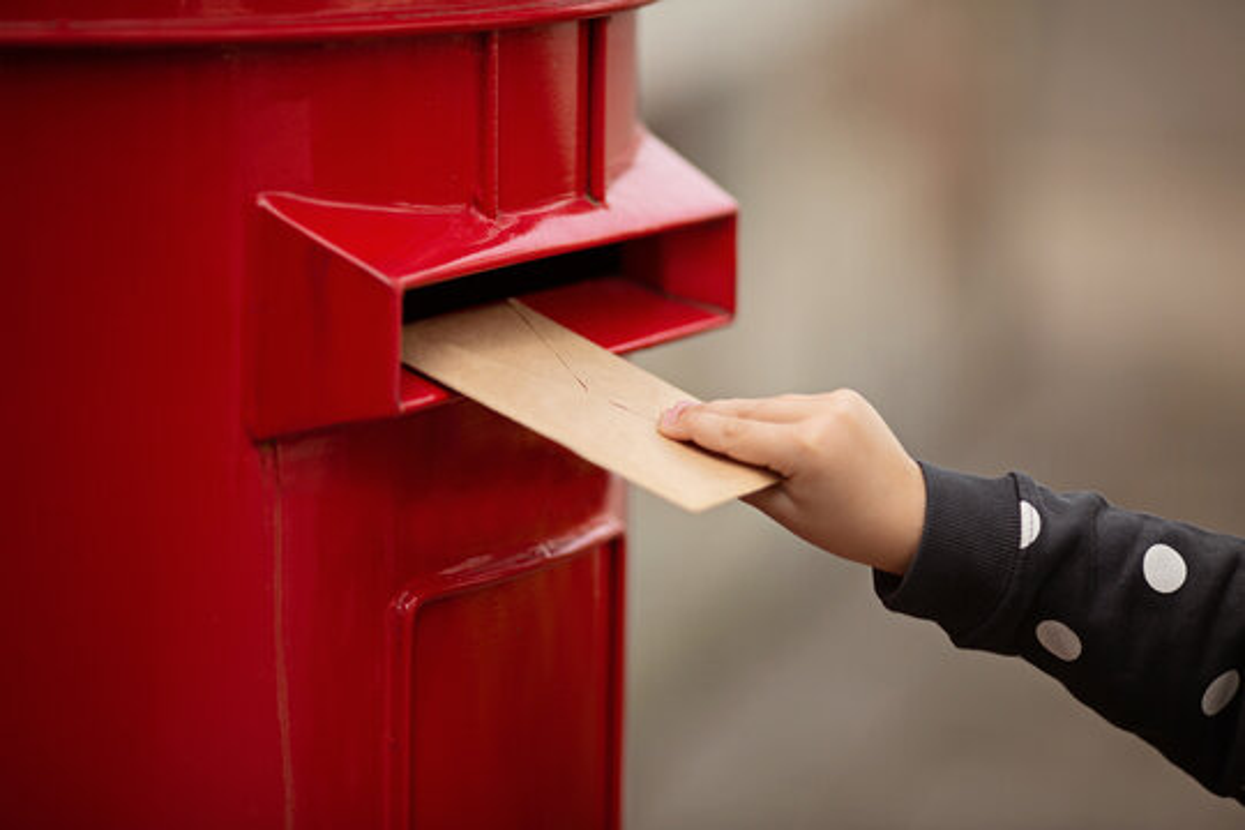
The mail slot opening at (x=593, y=293) has a depth from the camera of 1196 mm.
The kraft paper envelope at (x=572, y=397) has a depth from the camera of 1065 mm.
The vector from the kraft paper envelope at (x=572, y=397) to the mail slot opening at (x=593, y=293) has a length of 141 mm.
